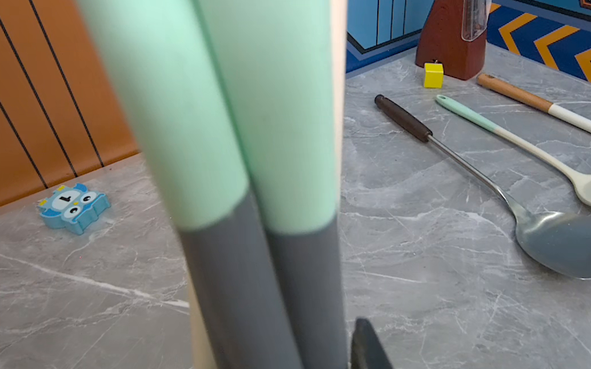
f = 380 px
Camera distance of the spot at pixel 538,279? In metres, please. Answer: roughly 0.377m
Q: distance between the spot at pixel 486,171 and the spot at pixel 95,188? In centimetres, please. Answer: roughly 50.8cm
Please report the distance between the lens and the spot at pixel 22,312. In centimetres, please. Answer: roughly 40.8cm
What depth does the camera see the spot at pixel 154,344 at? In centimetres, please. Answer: roughly 37.3cm
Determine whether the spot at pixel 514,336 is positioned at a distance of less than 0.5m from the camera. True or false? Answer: true
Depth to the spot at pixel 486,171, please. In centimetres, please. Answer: roughly 48.3cm
